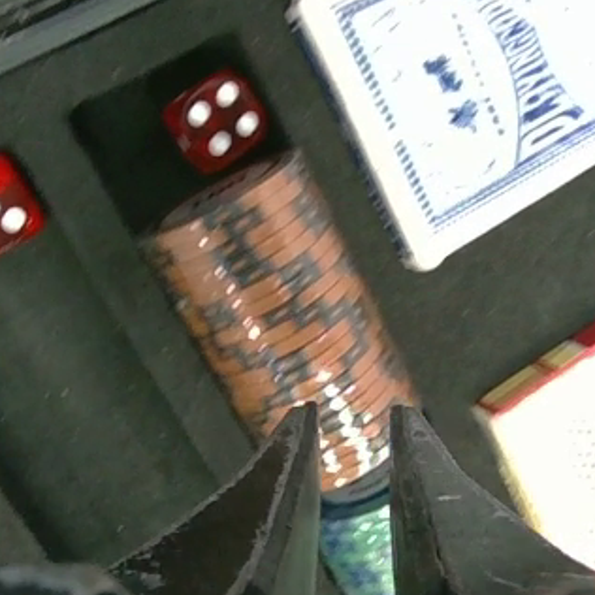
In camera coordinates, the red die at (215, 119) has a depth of 7.0 inches.
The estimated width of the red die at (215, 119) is 0.8 inches.
